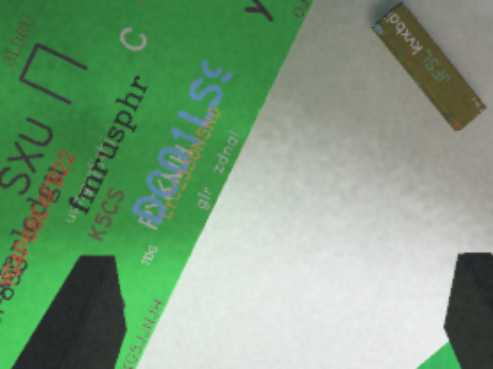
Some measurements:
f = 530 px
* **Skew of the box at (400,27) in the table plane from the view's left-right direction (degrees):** 49°
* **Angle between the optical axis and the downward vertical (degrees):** 4°
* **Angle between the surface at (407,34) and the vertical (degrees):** 90°
